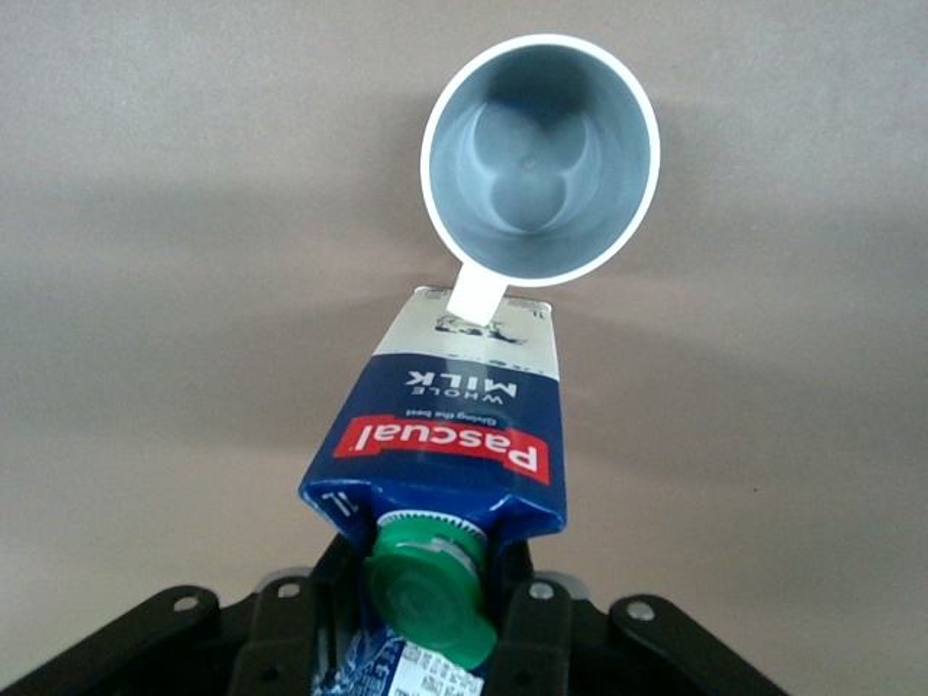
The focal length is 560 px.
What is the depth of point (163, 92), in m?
0.28
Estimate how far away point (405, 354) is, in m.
0.20
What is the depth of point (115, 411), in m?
0.35
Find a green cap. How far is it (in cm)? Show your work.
Pixel: (424, 569)
Edge pixels: (418, 515), (436, 652)
Apparent span = sqrt((436 - 418)^2 + (652 - 515)^2) = 138 px
Actual span ≈ 3.3 cm
Depth = focal length * actual span / apparent span = 560 * 3.3 / 138 = 13.4 cm
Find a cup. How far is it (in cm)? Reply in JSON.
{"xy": [540, 163], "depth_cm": 27.7}
